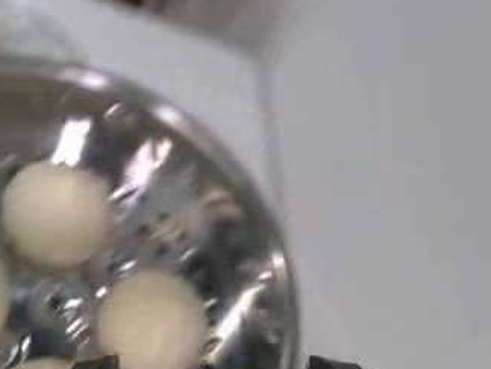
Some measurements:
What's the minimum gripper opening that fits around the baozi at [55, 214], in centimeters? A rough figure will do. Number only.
7

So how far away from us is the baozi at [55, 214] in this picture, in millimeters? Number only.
321

